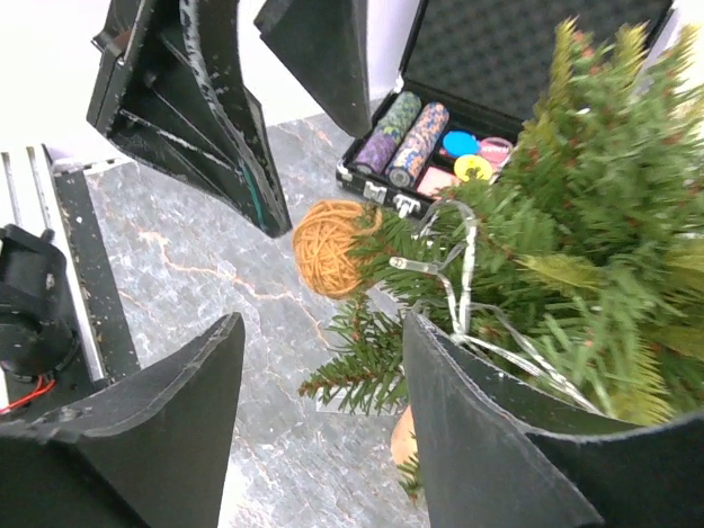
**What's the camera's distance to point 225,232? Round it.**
58 cm

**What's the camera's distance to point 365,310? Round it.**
26 cm

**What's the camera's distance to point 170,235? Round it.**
57 cm

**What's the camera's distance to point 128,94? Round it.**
16 cm

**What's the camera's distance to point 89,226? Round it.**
56 cm

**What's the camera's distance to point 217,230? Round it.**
58 cm

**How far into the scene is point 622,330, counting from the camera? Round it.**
16 cm

